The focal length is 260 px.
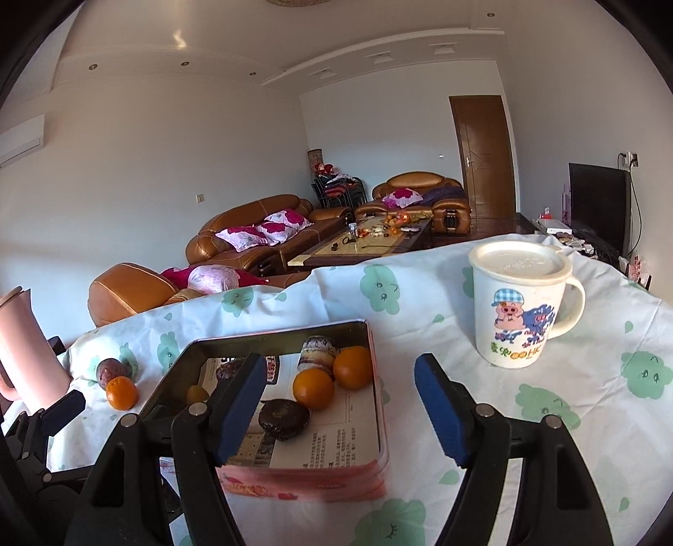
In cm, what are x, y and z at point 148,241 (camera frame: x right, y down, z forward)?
(-185.9, -47.0, 198.8)

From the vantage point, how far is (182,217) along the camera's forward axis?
91.33 inches

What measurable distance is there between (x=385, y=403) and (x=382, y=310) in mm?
115

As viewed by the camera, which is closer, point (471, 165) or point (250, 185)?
point (250, 185)

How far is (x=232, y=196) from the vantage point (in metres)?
2.90

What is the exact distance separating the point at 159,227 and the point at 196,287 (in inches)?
57.75

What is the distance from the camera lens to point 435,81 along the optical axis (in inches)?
115.93

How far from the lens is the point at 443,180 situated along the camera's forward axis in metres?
3.38

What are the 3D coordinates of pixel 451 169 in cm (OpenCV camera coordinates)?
(180.1, -194.1, 356.1)

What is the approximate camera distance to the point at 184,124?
2.11 metres

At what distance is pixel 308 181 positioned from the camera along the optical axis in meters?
4.25

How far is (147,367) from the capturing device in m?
0.28

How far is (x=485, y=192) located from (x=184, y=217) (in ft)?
14.08

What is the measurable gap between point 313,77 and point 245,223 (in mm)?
2802

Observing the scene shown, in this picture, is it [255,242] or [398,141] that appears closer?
[255,242]

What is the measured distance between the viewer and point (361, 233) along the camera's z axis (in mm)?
2022

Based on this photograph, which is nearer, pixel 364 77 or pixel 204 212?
pixel 204 212

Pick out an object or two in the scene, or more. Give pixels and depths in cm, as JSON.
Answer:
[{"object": "white cartoon mug", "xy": [519, 311], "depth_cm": 16.3}]
